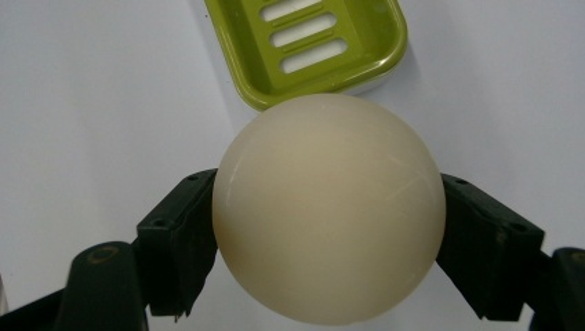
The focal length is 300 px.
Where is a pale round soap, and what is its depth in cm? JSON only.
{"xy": [330, 193], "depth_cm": 7.3}
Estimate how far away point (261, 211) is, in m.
0.076
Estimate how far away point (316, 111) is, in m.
0.078
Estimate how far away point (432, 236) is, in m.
0.079
